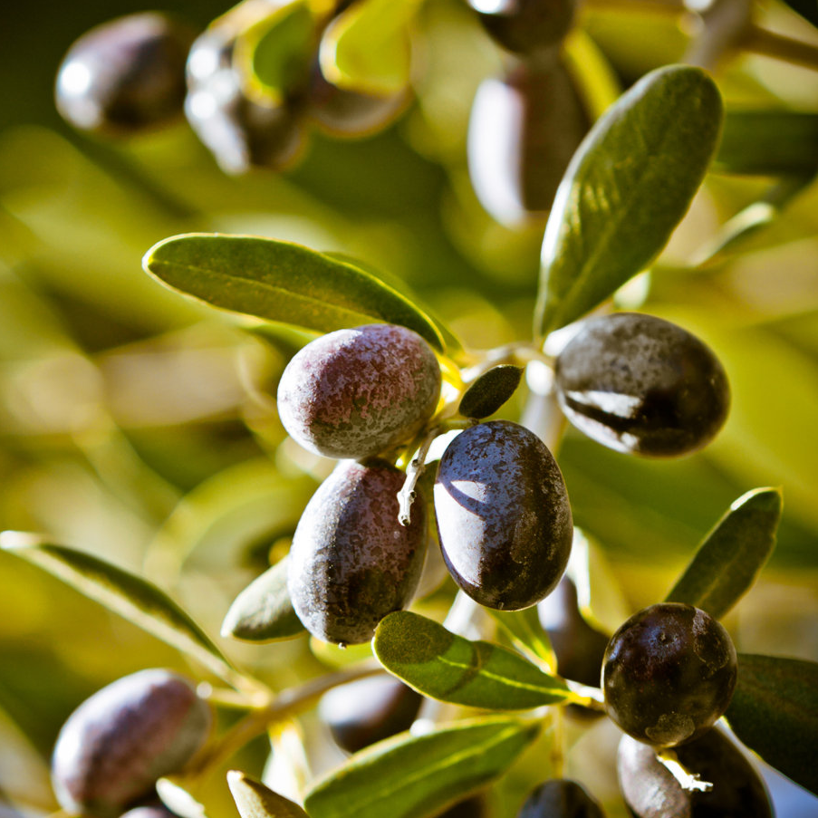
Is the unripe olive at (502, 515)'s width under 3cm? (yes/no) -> yes
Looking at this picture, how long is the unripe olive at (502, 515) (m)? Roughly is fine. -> ~0.02m
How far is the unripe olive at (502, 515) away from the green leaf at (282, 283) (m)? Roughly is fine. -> ~0.04m
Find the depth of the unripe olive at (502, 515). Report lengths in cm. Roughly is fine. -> ~14cm
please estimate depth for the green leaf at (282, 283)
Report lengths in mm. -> ~157mm
